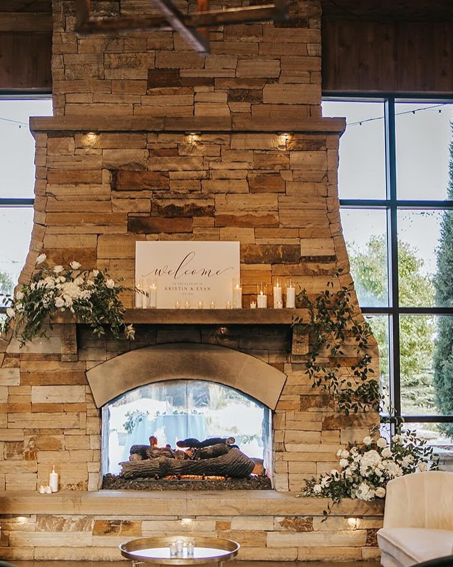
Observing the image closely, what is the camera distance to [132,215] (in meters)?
6.72

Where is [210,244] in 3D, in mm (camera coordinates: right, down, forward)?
(-131, -312, 6715)

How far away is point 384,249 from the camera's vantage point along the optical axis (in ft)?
25.1

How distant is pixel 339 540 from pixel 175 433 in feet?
5.04

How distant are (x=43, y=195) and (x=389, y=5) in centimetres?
336

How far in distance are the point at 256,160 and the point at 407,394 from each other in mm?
2487

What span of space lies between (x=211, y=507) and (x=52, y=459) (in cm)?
127

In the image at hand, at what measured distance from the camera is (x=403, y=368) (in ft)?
24.7

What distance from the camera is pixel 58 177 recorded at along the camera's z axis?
6727 mm

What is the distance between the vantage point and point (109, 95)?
6851mm

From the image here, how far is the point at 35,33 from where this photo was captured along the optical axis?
7390mm

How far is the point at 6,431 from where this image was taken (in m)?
6.40

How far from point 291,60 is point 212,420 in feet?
9.84

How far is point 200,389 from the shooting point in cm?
678

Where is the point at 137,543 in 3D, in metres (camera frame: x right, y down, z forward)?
(-0.50, 1.47, 4.77)

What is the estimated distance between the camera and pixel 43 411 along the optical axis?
21.2 feet

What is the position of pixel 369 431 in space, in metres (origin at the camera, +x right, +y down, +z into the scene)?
(1.09, 1.13, 6.50)

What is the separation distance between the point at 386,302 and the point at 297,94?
2013 millimetres
